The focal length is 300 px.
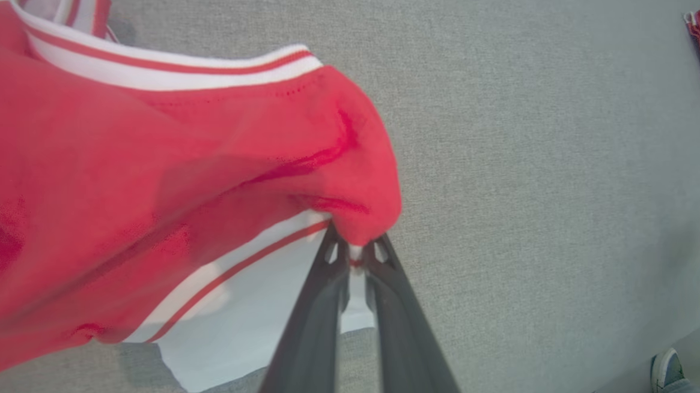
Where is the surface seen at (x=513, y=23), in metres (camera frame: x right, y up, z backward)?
(0.146, 0.155, -0.250)

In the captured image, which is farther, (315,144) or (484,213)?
(484,213)

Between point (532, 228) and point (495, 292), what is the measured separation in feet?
0.20

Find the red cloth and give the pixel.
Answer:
(158,172)

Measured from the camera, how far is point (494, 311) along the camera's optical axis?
0.23 m

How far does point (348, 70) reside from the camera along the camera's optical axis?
0.664ft

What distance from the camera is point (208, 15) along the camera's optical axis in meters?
0.18

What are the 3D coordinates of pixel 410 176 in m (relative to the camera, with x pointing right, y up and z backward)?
(0.043, 0.013, -0.208)

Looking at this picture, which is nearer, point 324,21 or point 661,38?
point 324,21

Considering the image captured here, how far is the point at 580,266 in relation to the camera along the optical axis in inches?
10.03

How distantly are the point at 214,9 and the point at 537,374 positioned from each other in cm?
37.1

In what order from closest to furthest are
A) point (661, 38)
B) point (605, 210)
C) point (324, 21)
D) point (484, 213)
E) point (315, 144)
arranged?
point (315, 144), point (324, 21), point (484, 213), point (605, 210), point (661, 38)

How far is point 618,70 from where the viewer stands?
11.20 inches

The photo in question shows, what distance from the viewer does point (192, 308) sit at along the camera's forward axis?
15.8 cm

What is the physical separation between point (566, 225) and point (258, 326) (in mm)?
254

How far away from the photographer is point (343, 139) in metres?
0.12

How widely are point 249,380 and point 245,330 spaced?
0.03 metres

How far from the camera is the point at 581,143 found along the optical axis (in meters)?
0.26
